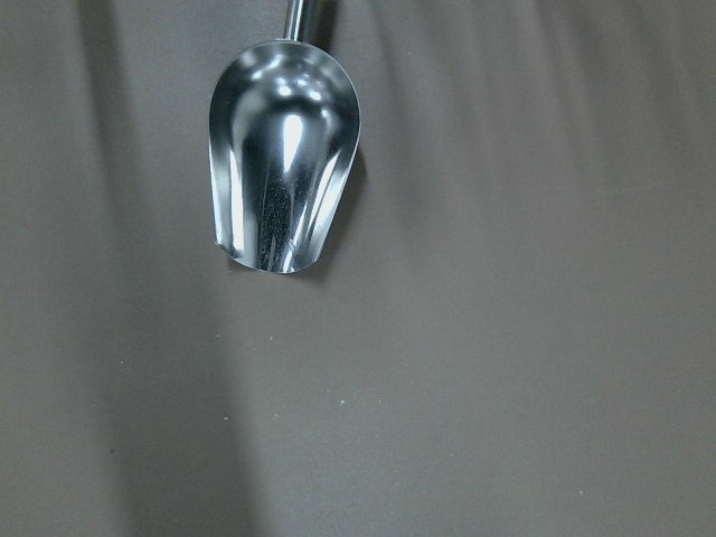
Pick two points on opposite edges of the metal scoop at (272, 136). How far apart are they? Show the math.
Physical size: about 9.8 cm
Opposite edges: (209, 136), (358, 136)
Size in pixels = 358 - 209 = 149 px
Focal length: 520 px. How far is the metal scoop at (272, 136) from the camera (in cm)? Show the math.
Depth = focal length * physical size / size in pixels = 520 * 9.8 / 149 = 34.2 cm
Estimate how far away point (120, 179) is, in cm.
36.3
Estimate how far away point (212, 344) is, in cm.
36.2
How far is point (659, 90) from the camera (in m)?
0.397
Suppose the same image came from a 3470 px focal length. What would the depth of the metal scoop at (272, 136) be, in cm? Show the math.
Depth = focal length * physical size / size in pixels = 3470 * 9.8 / 149 = 228.2 cm
